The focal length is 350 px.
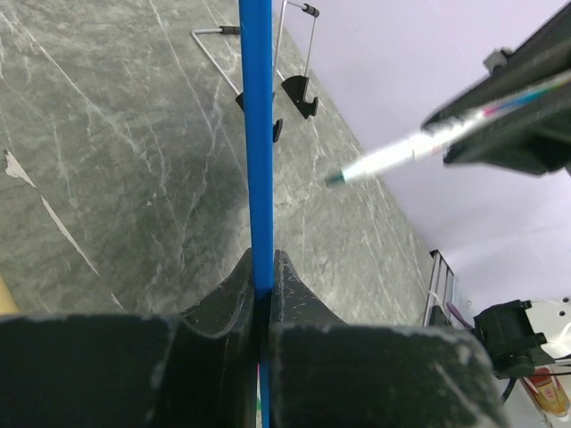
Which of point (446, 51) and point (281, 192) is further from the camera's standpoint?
point (446, 51)

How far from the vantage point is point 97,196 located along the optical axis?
10.06 inches

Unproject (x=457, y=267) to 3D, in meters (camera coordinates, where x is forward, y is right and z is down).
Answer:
(0.784, 0.390, 0.115)

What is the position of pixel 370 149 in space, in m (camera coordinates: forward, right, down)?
(0.741, 0.183, -0.142)

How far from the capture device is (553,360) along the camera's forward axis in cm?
43.6

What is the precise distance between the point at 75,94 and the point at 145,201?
10.3 centimetres

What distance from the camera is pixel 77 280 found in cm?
22.1

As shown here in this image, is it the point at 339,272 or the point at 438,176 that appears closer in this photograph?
the point at 339,272

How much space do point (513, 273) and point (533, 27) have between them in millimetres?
472

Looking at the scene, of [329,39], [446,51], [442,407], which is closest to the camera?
[442,407]

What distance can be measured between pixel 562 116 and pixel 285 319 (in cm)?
14.8

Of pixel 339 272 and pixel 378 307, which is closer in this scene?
pixel 339 272

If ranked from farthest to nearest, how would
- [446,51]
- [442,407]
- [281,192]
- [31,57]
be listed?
1. [446,51]
2. [281,192]
3. [31,57]
4. [442,407]

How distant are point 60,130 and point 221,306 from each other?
0.799 feet

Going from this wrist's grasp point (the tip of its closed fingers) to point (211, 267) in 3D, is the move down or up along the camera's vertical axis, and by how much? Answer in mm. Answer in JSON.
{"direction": "down", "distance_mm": 27}

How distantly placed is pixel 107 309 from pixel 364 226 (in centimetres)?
42.2

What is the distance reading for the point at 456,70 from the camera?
0.642 metres

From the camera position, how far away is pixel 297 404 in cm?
3.0

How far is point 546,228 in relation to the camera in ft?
2.227

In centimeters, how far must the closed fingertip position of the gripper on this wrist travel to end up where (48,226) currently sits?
16.3

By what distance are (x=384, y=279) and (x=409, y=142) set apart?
0.437 metres

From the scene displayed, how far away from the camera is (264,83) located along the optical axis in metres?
0.067

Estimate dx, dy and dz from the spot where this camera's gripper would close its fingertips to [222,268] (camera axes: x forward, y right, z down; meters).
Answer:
(0.163, -0.049, 0.029)

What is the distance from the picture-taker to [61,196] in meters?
0.236

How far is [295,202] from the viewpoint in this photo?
0.446m

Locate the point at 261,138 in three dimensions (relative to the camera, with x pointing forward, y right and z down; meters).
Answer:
(0.074, -0.005, -0.016)

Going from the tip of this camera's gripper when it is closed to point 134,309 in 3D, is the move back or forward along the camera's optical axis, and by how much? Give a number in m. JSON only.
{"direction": "forward", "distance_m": 0.090}
